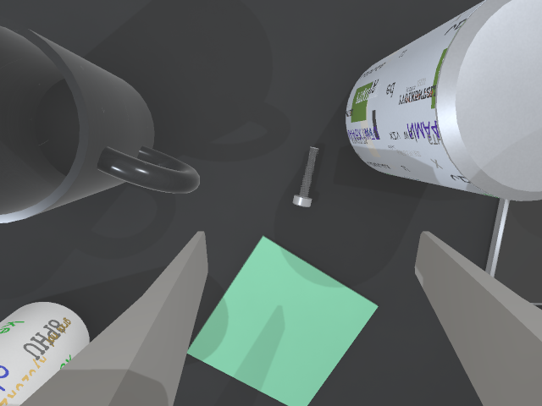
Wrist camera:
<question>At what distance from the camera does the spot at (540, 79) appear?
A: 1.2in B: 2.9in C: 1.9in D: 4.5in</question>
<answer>D</answer>
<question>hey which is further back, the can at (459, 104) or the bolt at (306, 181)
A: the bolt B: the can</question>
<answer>A</answer>
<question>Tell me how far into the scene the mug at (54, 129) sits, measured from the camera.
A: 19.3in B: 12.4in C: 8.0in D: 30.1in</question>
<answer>C</answer>
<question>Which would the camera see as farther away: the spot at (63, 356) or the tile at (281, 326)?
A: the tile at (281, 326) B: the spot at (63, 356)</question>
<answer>A</answer>
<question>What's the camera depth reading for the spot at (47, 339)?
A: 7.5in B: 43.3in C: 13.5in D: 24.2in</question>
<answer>A</answer>
